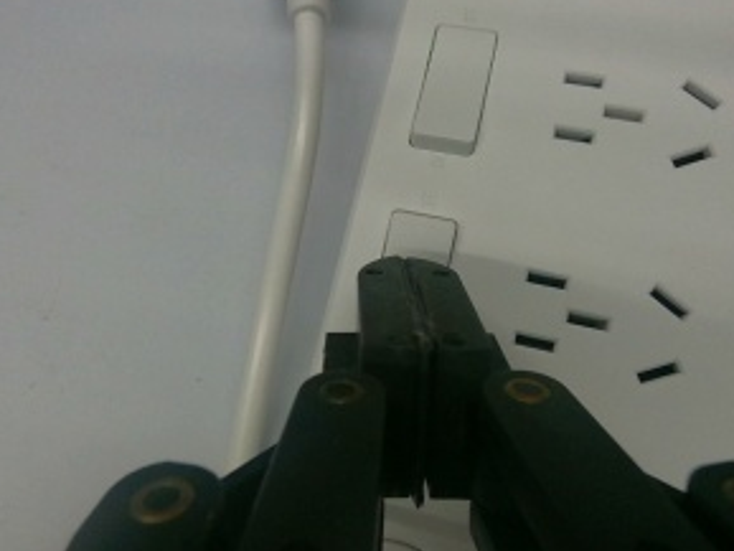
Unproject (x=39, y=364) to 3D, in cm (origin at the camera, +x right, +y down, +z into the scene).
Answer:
(-8.9, 2.4, 14.8)

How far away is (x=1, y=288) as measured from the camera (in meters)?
0.15

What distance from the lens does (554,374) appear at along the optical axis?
0.11 meters

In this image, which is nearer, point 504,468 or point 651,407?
point 504,468

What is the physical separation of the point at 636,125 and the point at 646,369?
0.05m

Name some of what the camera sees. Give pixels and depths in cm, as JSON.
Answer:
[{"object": "strip", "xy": [603, 184], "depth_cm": 11.3}]

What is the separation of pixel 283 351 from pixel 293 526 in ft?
0.30

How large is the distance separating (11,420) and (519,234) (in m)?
0.14

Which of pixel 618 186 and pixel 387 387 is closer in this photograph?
pixel 387 387

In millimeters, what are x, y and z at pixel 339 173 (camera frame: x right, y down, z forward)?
(-7, -27, 147)

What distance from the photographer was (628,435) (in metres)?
0.10

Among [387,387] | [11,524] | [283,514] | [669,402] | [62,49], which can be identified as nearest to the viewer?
[283,514]

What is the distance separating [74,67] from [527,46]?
0.430 feet

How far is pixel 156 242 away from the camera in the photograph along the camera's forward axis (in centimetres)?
15.0

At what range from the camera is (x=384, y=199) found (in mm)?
118

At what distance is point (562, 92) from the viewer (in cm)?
11.7

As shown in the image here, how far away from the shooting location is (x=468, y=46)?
0.12 metres

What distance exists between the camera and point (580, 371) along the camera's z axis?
108mm
